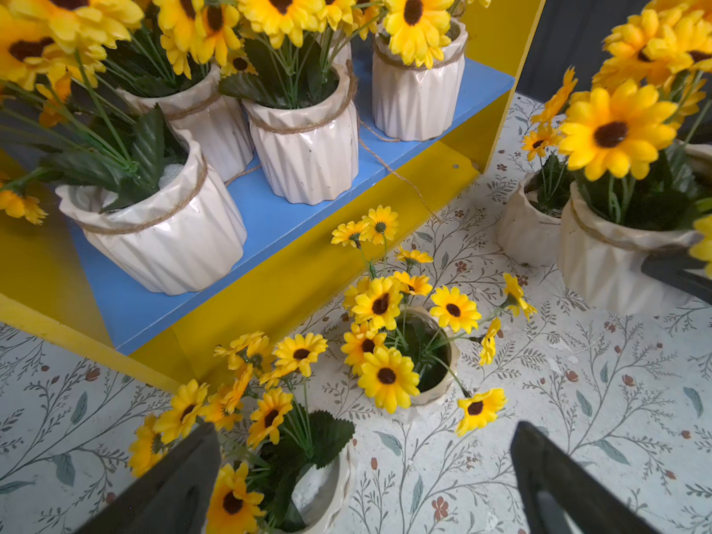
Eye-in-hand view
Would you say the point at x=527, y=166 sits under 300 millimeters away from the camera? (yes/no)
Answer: no
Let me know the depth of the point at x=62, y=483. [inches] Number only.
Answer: 11.7
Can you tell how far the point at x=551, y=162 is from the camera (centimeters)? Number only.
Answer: 33.8
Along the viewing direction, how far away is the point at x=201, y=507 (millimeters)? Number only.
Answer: 87
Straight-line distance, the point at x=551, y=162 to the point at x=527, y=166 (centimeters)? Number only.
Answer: 16.9
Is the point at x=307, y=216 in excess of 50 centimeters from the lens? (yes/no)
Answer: no
